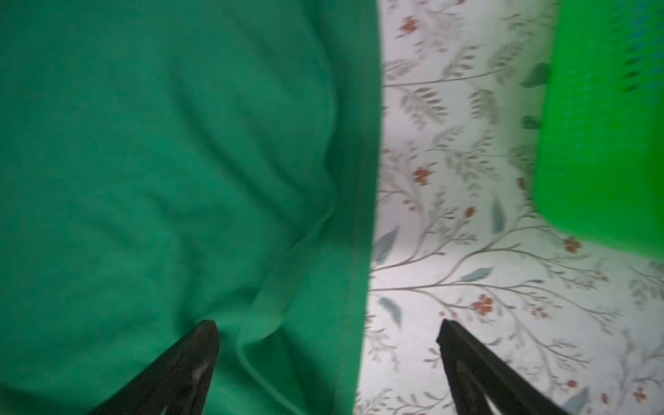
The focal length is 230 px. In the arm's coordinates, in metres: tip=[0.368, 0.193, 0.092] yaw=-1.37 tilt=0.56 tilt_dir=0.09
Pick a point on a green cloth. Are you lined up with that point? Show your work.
Green cloth: pixel (190, 118)
Spot straight below the gripper: (320, 286)
Offset right in the picture: about -0.092 m
Offset up in the picture: about 0.112 m
Picture right, in the arm's axes = (cos(yaw), sin(yaw)) = (cos(-1.37), sin(-1.37)) = (0.199, -0.980)
Picture up, in the arm's axes = (-sin(yaw), cos(yaw)) = (0.980, 0.199)
Move = offset right * picture right + offset up * picture up = -0.092 * (0.199, -0.980) + 0.112 * (0.980, 0.199) = (0.091, 0.112) m
Target = tip + move = (0.368, 0.193) + (0.091, 0.112) = (0.459, 0.305) m
Length of the move = sqrt(0.091^2 + 0.112^2) = 0.144 m
Lined up (within 0.02 m)? 0.144 >= 0.02, so no
